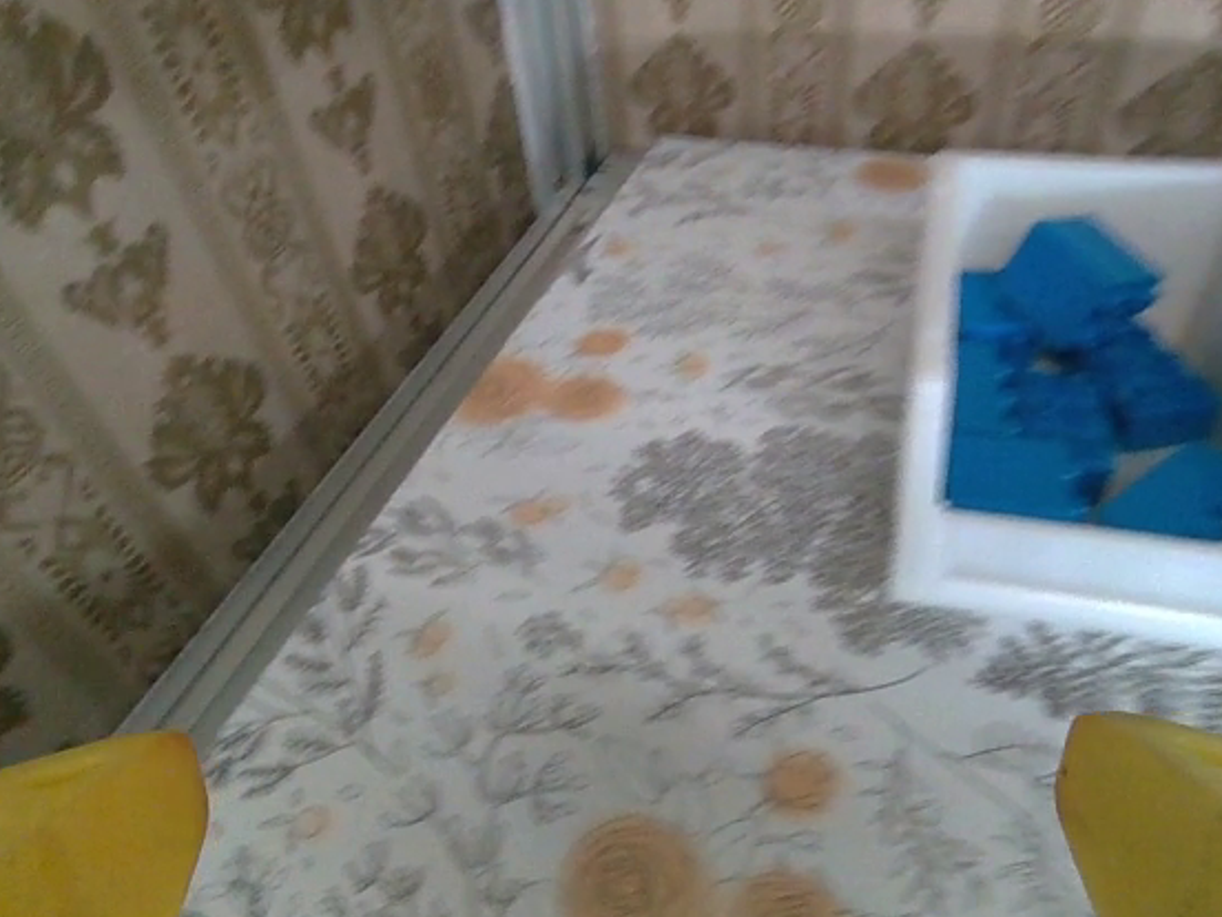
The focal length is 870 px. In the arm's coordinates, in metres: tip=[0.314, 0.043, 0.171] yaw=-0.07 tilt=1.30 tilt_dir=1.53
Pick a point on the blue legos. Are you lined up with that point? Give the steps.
Blue legos: at (1081, 371)
Where the gripper would land if lowered straight down: below the picture
Gap right in the picture: about 0.167 m
Gap up in the picture: about 0.218 m
Picture right, in the arm's axes = (cos(yaw), sin(yaw)) = (cos(-0.07), sin(-0.07)) = (0.998, -0.070)
Picture up, in the arm's axes = (-sin(yaw), cos(yaw)) = (0.070, 0.998)
Move = gap right * picture right + gap up * picture up = 0.167 * (0.998, -0.070) + 0.218 * (0.070, 0.998) = (0.182, 0.206) m
Target = tip + move = (0.314, 0.043) + (0.182, 0.206) = (0.496, 0.249) m
Distance to move = sqrt(0.182^2 + 0.206^2) = 0.275 m
Lined up (within 0.02 m)? 0.275 >= 0.02, so no
